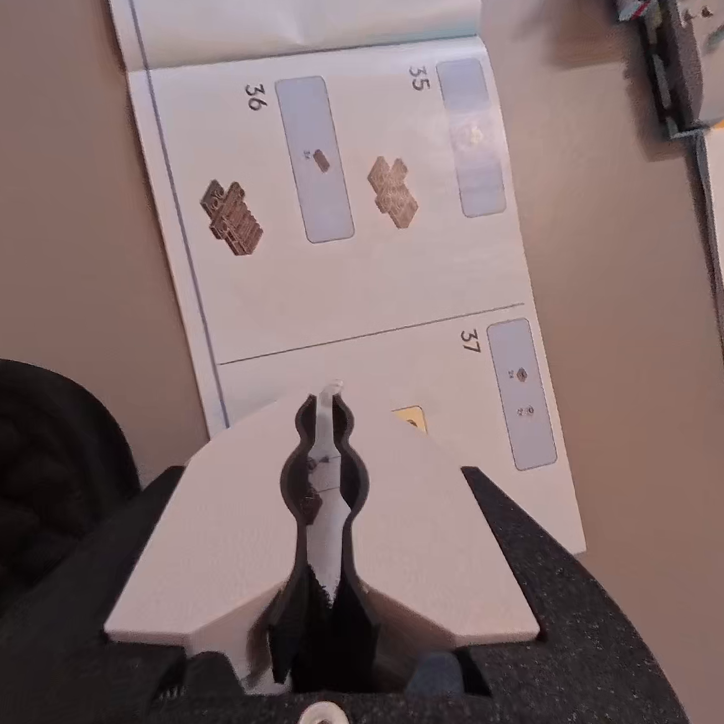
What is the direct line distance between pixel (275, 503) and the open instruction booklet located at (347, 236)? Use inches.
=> I get 4.3 inches.
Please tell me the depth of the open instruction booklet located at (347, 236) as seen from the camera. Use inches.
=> Its depth is about 6.5 inches.
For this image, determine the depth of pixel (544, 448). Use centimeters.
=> Approximately 17.0 centimeters.
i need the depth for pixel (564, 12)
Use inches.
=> The camera is 7.8 inches from pixel (564, 12).
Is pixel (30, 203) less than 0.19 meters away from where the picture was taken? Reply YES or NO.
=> YES
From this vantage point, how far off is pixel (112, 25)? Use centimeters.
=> It's about 16.0 centimeters away.
